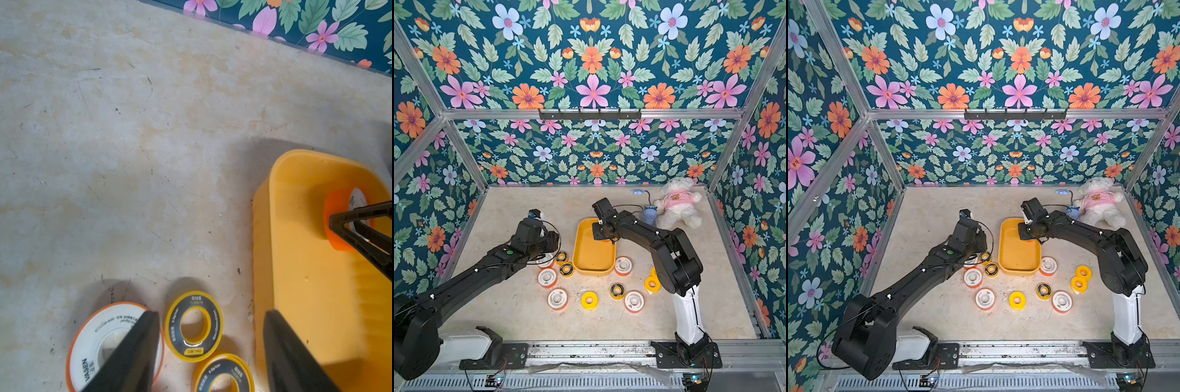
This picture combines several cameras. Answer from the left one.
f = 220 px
Lining up the fingers on the white-faced roll near (101, 339) means moving them 10 cm to the left and 10 cm down.
Depth-wise, along the approach, the white-faced roll near (101, 339) lies in front of the fingers by 5 cm.
